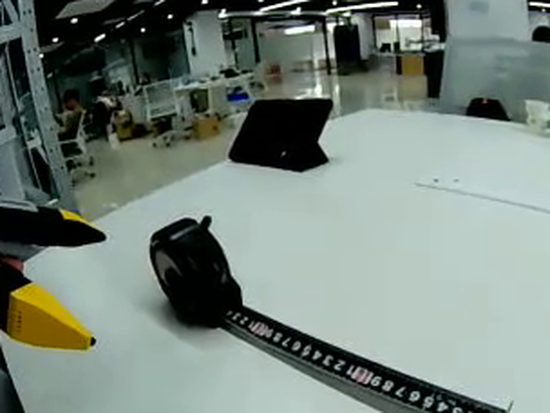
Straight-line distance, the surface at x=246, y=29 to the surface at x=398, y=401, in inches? Best guess: 214.0 inches.
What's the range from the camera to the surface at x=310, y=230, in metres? Estimated at 0.464 metres.
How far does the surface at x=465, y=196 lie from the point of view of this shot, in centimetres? Estimated at 49.0 centimetres.
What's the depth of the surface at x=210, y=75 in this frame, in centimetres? That's 495.8 centimetres.
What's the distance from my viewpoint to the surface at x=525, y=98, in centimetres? Roughly 98.1 centimetres from the viewpoint.
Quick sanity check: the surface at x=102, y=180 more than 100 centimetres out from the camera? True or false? True
